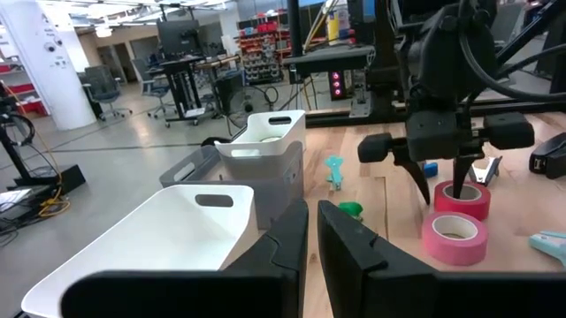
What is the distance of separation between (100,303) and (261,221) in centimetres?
41.3

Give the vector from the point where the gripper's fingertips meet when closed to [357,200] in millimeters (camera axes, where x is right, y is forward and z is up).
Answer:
(97, 317, -40)

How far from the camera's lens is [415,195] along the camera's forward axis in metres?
0.412

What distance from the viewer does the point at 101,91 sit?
4214mm

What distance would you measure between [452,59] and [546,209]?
0.741 feet

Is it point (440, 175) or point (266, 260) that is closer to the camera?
point (266, 260)

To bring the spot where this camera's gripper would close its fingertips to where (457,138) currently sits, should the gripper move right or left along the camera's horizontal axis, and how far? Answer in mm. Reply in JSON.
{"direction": "right", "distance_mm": 157}

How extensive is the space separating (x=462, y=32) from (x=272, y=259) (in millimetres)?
264

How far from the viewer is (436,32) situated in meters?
0.240

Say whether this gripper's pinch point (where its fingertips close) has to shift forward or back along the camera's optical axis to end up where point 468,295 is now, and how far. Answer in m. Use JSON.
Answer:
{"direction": "back", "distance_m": 0.074}

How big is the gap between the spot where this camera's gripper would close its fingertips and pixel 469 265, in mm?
268

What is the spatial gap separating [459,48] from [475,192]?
8.03 inches

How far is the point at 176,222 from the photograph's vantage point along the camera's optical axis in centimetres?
42.1

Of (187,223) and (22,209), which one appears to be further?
(22,209)

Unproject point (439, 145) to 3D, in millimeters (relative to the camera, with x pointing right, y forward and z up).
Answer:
(152, 281, 16)

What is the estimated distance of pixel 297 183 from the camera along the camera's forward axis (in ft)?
1.529

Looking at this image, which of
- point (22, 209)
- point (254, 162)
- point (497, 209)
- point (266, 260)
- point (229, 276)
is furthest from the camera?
point (22, 209)

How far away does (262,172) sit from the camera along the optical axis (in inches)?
20.57

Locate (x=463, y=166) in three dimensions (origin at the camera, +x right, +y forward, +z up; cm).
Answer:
(20.5, 32.7, -0.6)

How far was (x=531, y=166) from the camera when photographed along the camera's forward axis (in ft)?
1.389

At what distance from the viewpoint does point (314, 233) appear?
376 mm

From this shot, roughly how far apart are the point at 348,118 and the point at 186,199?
0.488 m

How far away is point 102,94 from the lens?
422.3 cm

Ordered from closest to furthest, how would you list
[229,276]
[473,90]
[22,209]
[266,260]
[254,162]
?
[229,276]
[266,260]
[473,90]
[254,162]
[22,209]

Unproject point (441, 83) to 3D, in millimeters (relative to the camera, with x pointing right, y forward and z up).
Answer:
(140, 255, 70)

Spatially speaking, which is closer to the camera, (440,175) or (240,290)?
(240,290)

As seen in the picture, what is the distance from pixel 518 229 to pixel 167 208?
44.0 centimetres
